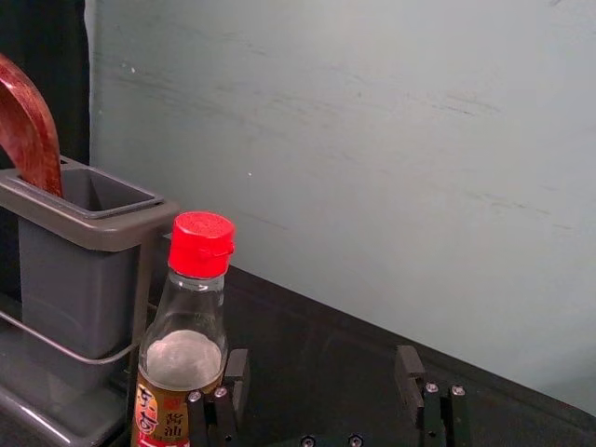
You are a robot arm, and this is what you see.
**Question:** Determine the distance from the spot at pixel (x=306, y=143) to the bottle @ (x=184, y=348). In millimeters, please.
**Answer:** They're about 581 mm apart.

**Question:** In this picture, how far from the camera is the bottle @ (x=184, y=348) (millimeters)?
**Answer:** The bottle @ (x=184, y=348) sits about 185 mm away.

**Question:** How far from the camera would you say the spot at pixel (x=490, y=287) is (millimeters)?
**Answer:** Depth: 673 mm.

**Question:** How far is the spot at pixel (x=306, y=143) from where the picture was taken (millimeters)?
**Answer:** Around 717 mm.

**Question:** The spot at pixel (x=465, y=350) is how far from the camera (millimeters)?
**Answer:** It's about 723 mm away.

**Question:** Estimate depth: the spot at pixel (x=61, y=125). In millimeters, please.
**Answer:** Around 821 mm.

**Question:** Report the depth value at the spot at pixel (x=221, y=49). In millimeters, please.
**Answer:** It's about 722 mm away.

